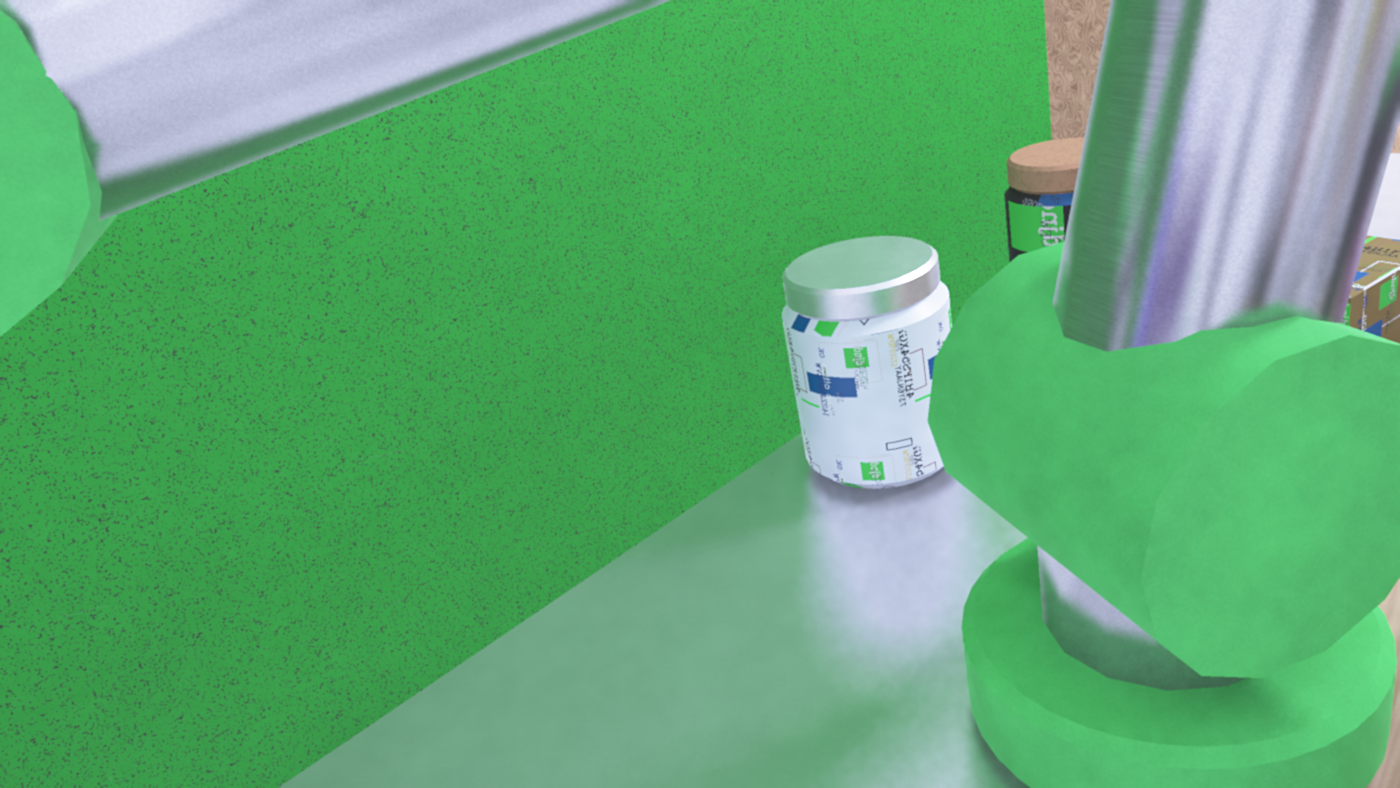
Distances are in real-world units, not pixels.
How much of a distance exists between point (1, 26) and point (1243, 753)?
34.5 cm

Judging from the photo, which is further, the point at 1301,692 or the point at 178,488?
the point at 178,488

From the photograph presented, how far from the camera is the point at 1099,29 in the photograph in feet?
10.539

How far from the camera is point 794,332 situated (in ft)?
1.585

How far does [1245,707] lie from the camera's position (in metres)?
0.297

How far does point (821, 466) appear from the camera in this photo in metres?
0.508

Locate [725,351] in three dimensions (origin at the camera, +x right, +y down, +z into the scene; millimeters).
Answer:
(17, -29, 734)

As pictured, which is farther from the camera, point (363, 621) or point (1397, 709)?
point (363, 621)

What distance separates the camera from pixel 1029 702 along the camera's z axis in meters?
0.315

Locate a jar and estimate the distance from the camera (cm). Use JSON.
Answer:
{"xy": [866, 357], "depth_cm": 46.6}

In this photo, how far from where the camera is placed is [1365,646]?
1.011 ft

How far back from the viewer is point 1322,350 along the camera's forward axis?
24.9cm

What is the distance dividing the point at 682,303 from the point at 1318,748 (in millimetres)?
473

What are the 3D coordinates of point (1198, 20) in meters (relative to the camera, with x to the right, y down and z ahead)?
(0.115, -0.086, 0.250)

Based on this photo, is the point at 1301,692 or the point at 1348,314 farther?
the point at 1348,314

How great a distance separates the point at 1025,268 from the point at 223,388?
14.55 inches

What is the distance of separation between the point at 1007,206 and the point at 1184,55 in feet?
1.116

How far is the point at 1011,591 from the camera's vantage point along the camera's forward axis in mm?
360
